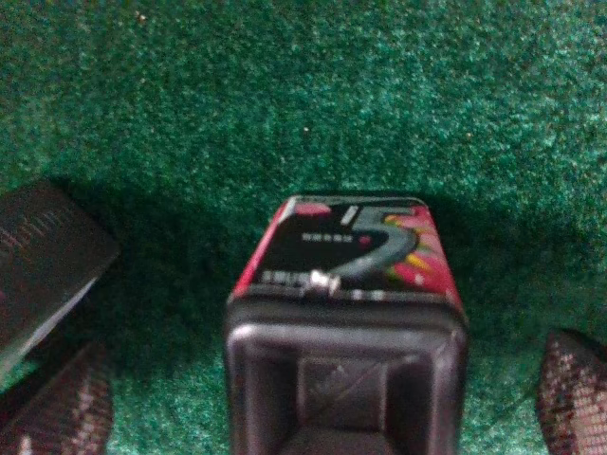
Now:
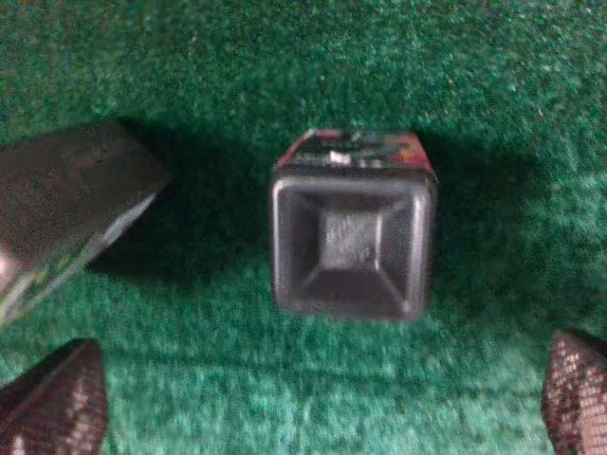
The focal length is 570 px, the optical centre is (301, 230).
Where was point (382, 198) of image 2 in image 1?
[387, 351]
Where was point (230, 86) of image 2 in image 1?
[191, 139]
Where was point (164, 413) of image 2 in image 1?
out of view
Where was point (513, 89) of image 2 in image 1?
[549, 145]
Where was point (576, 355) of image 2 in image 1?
on the gripper
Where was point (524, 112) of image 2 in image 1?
[563, 173]
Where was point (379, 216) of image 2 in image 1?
[384, 366]
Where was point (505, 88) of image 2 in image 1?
[538, 143]
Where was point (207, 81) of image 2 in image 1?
[161, 133]
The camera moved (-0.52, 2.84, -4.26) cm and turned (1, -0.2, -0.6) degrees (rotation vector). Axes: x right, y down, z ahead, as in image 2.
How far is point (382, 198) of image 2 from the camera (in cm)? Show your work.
Same point in image 1: (387, 351)
Lens distortion: small
With the camera's turn undone = (387, 351) rotated by (-1, 0.2, 0.6) degrees = (388, 362)
Parallax in y = 362 − 198 = 164 px
Pixels from centre = 362 − 230 = 132 px
Depth = (focal length × move down − pixels from centre × move ahead) ÷ parallax = (570 × 2.84 − 132 × (-4.26)) ÷ 164 = (1618.8 − (-562.32)) ÷ 164 = 2181.12 ÷ 164 = 13.3 cm
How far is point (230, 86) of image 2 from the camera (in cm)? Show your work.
Same point in image 1: (191, 139)
Lens distortion: small
With the camera's turn undone = (191, 139) rotated by (-1, 0.2, 0.6) degrees = (194, 148)
Parallax in y = 148 − 86 = 62 px
Pixels from centre = 148 − 230 = -82 px
Depth = (focal length × move down − pixels from centre × move ahead) ÷ parallax = (570 × 2.84 − (-82) × (-4.26)) ÷ 62 = (1618.8 − 349.32) ÷ 62 = 1269.48 ÷ 62 = 20.5 cm
